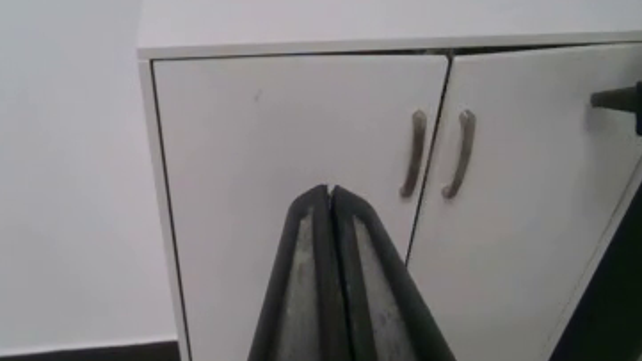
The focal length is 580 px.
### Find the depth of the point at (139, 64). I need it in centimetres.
44.8 cm

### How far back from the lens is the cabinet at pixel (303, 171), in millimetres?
541 mm

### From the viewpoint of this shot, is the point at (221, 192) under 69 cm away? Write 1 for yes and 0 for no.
1

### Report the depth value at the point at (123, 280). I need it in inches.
37.9 in

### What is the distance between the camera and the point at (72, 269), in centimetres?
92.7 cm

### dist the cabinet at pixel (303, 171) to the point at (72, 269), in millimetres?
574 mm

